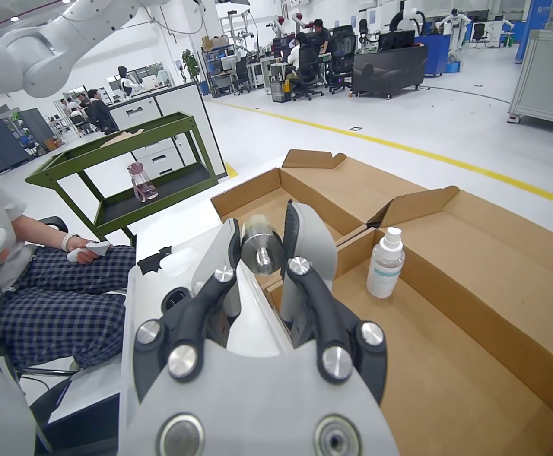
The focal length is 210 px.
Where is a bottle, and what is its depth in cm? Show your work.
Pixel: (385, 265)
Edges: (371, 258), (402, 266)
Span in the image = √((402 - 371)² + (266 - 258)²) = 32 px
Actual span ≈ 4.0 cm
Distance = focal length · actual span / span in the image = 210 · 4.0 / 32 = 26.2 cm
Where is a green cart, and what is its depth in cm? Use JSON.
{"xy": [117, 151], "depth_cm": 84.3}
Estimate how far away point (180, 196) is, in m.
1.093
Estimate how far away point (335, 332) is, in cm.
6.5
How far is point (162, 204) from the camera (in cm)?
106.4
